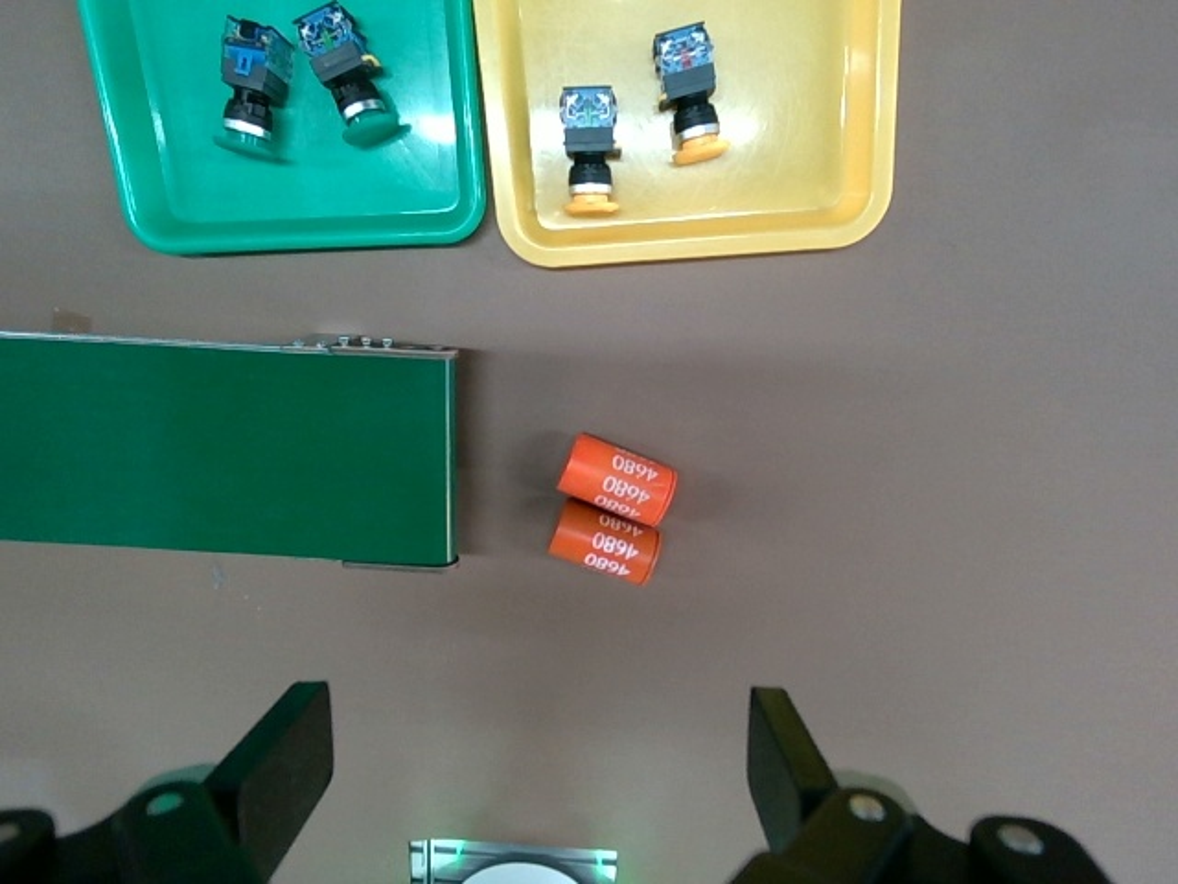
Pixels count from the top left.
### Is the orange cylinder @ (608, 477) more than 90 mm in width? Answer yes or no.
No.

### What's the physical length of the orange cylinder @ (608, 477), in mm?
80 mm.

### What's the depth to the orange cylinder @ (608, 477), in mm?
521 mm.

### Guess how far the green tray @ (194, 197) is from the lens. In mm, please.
510 mm.

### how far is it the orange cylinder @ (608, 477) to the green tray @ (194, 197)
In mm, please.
362 mm.

